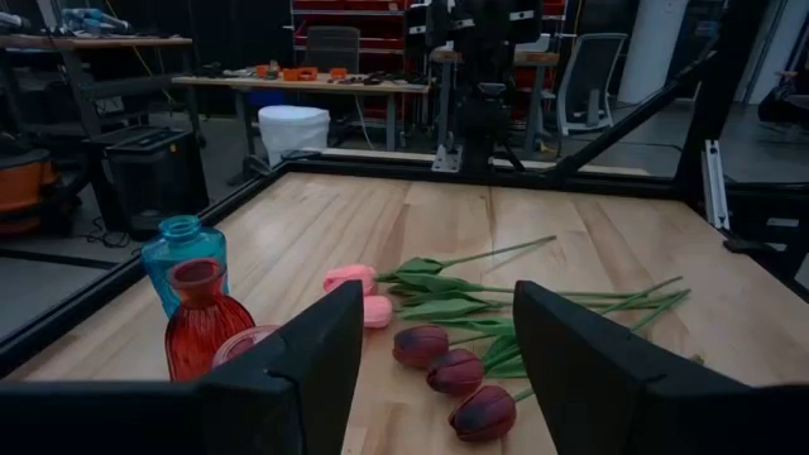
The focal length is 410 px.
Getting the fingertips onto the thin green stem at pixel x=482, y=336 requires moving 0.059 meters to the right, 0.167 meters down and 0.229 meters forward.
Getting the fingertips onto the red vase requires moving 0.145 meters to the left, 0.094 meters down and 0.143 meters forward.
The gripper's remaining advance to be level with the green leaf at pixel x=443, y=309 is 0.260 meters.
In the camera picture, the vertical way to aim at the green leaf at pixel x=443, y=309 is down.
